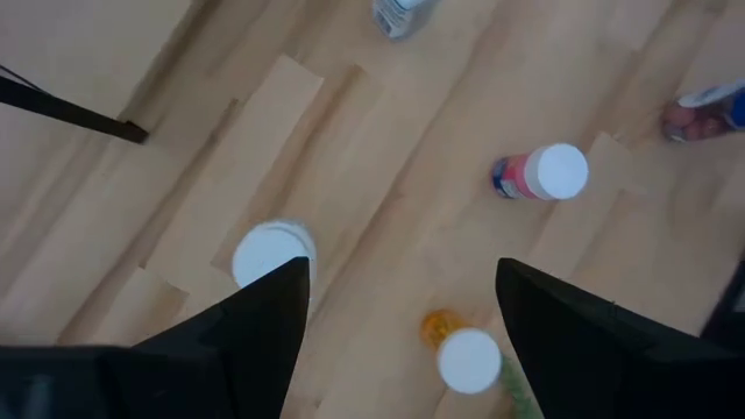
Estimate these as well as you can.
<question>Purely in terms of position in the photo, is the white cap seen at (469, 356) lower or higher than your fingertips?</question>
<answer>Lower</answer>
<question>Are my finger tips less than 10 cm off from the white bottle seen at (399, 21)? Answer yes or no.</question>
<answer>No</answer>
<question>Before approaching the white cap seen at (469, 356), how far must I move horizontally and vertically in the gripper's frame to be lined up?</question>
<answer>Right by 5.7 cm / down by 13.3 cm</answer>
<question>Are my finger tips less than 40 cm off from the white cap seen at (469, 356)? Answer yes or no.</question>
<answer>Yes</answer>
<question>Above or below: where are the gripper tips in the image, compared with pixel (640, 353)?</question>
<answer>Above</answer>
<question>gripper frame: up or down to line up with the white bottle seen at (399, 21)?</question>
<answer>Up</answer>
